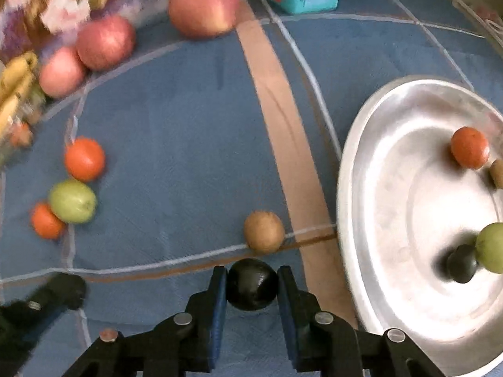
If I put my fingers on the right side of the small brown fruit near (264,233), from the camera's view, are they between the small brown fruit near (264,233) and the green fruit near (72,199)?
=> no
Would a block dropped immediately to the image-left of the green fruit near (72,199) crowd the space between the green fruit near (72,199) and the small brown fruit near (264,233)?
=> no
